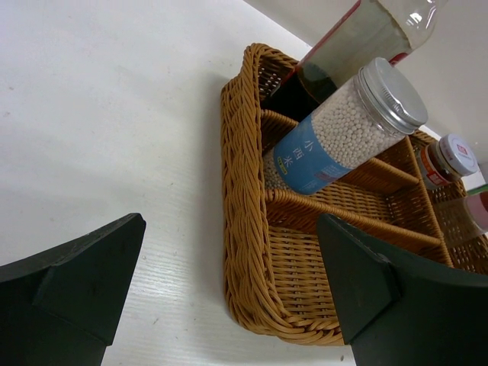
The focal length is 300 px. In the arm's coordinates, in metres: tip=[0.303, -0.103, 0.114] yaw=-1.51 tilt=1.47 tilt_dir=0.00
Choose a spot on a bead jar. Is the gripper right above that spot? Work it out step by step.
Bead jar: pixel (377, 108)
Going straight down, the gripper lands at: (160, 271)
Offset right in the image ≈ 0.082 m
Offset up in the image ≈ 0.083 m
Image right, in the arm's axes = (cos(yaw), sin(yaw)) = (cos(-1.51), sin(-1.51)) = (0.061, -0.998)
Image up, in the arm's axes = (-sin(yaw), cos(yaw)) = (0.998, 0.061)
Move = offset right × image right + offset up × image up = 0.082 × (0.061, -0.998) + 0.083 × (0.998, 0.061) = (0.088, -0.077) m
Goal = tip + move = (0.303, -0.103) + (0.088, -0.077) = (0.391, -0.180) m
Distance to move = √(0.088² + (-0.077)²) = 0.117 m
Lined up (within 0.02 m)? 0.117 ≥ 0.02, so no
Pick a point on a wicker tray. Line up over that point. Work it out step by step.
Wicker tray: pixel (386, 207)
Going straight down, the gripper lands at: (160, 271)
Offset right in the image ≈ 0.300 m
Offset up in the image ≈ 0.132 m
Image right, in the arm's axes = (cos(yaw), sin(yaw)) = (cos(-1.51), sin(-1.51)) = (0.061, -0.998)
Image up, in the arm's axes = (-sin(yaw), cos(yaw)) = (0.998, 0.061)
Move = offset right × image right + offset up × image up = 0.300 × (0.061, -0.998) + 0.132 × (0.998, 0.061) = (0.150, -0.291) m
Goal = tip + move = (0.303, -0.103) + (0.150, -0.291) = (0.453, -0.394) m
Distance to move = √(0.150² + (-0.291)²) = 0.327 m
Lined up before moving (within 0.02 m)? 0.327 ≥ 0.02, so no
